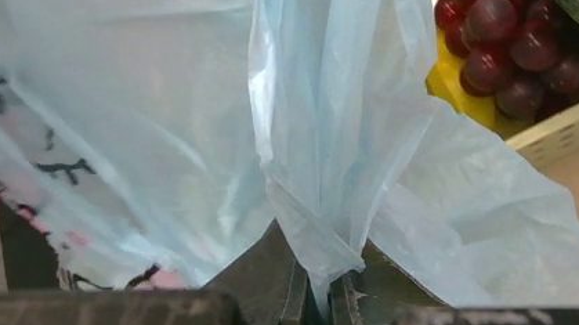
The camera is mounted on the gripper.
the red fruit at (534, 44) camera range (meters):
0.25
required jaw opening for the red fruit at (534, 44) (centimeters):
2
